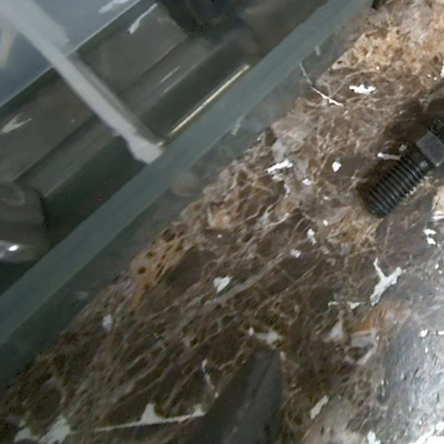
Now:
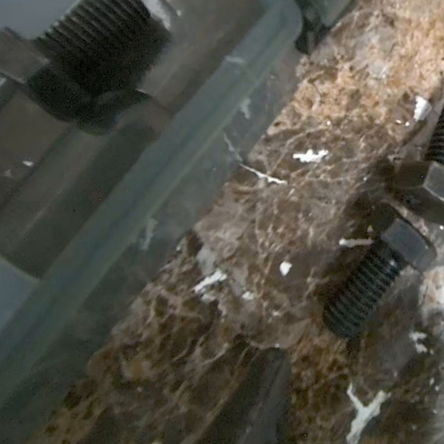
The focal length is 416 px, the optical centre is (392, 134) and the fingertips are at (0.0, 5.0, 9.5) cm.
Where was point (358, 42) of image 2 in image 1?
[404, 14]
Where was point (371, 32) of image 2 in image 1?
[414, 8]
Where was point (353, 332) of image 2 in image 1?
[386, 213]
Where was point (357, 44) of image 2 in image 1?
[403, 15]
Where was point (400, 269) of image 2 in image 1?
[425, 173]
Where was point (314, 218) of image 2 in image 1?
[361, 134]
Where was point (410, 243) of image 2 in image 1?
[436, 150]
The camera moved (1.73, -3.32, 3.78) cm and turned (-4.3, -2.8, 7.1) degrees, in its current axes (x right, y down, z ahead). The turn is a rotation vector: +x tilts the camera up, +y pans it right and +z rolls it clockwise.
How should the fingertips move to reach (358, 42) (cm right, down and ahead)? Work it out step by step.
Same point in image 1: (404, 14)
Lens distortion: small
With the camera's turn undone = (404, 14) rotated by (4.3, 2.8, -7.1) degrees = (408, -23)
Shift in y = -23 - 42 = -65 px
Pixels from centre = -23 - 134 = -157 px
Depth = (focal length × move down - pixels from centre × move ahead) / shift = (416 × (-3.32) - (-157) × 3.78) / (-65) = (-1381.12 - (-593.46)) / (-65) = -787.66 / (-65) = 12.1 cm
Right of the camera ≈ -1.0 cm
Down from the camera ≈ -2.5 cm
From the fingertips = (right, down, depth) - fingertips = (-1.0, -2.5, 12.1) - (0.0, 5.0, 9.5) = (-1.0, -7.5, 2.6) cm
Between the fingers? no
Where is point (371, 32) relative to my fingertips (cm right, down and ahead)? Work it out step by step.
Same point in image 1: (414, 8)
Lens distortion: small
With the camera's turn undone = (414, 8) rotated by (4.3, 2.8, -7.1) degrees = (417, -30)
Shift in y = -30 - 32 = -62 px
Pixels from centre = -30 - 134 = -164 px
Depth = (focal length × move down - pixels from centre × move ahead) / shift = (416 × (-3.32) - (-164) × 3.78) / (-62) = (-1381.12 - (-619.92)) / (-62) = -761.2 / (-62) = 12.3 cm
Right of the camera ≈ -0.6 cm
Down from the camera ≈ -2.8 cm
From the fingertips = (right, down, depth) - fingertips = (-0.6, -2.8, 12.3) - (0.0, 5.0, 9.5) = (-0.6, -7.8, 2.8) cm
Between the fingers? no
